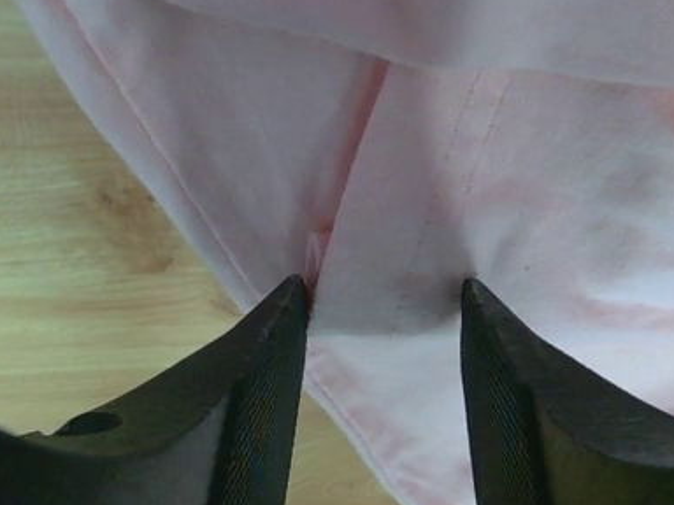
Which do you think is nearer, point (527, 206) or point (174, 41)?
point (174, 41)

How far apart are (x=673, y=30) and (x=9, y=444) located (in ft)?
0.35

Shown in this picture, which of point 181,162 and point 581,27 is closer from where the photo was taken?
point 581,27

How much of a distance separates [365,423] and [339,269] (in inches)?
2.51

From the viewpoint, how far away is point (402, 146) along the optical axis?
0.12 metres

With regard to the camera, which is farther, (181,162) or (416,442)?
(416,442)

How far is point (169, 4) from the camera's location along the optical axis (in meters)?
0.11

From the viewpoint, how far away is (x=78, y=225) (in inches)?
5.58

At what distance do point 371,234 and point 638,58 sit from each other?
5.9 centimetres

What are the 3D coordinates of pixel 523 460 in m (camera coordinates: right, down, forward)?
(0.022, 0.024, 0.079)

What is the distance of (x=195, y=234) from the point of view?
0.461 feet

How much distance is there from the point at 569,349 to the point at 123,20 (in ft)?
0.41

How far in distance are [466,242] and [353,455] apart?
10.0cm

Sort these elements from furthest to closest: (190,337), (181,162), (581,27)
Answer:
(190,337), (181,162), (581,27)

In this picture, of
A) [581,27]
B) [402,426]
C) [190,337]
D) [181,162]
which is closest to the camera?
[581,27]

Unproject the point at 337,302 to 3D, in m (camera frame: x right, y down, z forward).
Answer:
(0.000, 0.011, 0.149)

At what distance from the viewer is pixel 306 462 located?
0.699 feet

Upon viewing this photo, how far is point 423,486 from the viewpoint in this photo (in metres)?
0.21

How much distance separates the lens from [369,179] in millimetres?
129

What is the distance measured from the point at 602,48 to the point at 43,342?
13.7 centimetres

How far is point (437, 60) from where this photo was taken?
10.7 cm

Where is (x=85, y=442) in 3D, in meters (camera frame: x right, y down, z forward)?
(-0.024, 0.018, 0.069)

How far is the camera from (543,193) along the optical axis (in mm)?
131
